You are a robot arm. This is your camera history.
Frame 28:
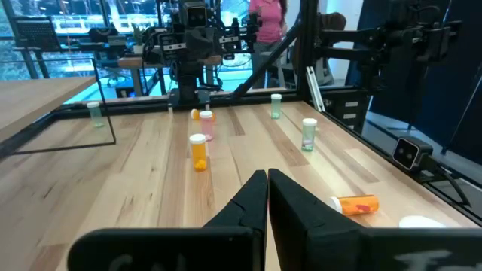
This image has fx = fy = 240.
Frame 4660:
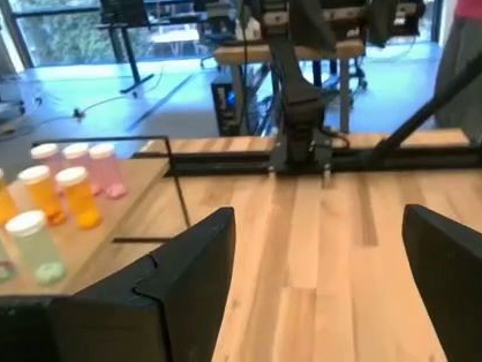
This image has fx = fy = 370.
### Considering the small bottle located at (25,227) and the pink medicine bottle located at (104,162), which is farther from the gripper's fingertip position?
the pink medicine bottle

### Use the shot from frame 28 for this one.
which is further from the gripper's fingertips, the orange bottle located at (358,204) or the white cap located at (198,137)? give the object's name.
the white cap

